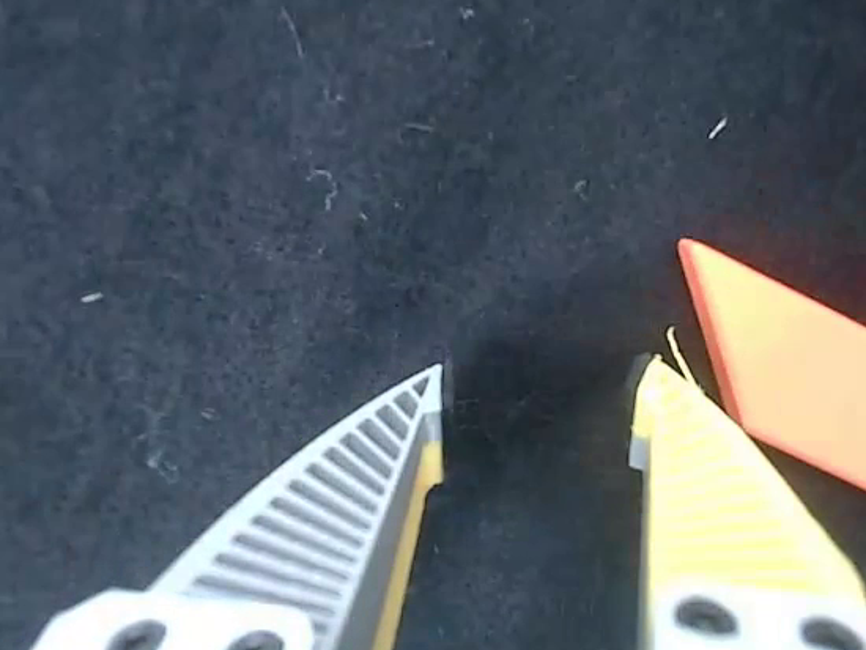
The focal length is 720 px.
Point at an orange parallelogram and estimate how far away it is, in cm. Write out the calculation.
Pixel: (827, 386)
Edges: (790, 454), (857, 322)
Apparent size = √((857 − 790)² + (454 − 322)²) = 148 px
Physical size ≈ 2.6 cm
Distance = focal length × physical size ÷ apparent size = 720 × 2.6 ÷ 148 = 12.6 cm
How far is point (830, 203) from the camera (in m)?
0.125
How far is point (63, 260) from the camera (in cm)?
12.5
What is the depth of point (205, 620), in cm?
7.1
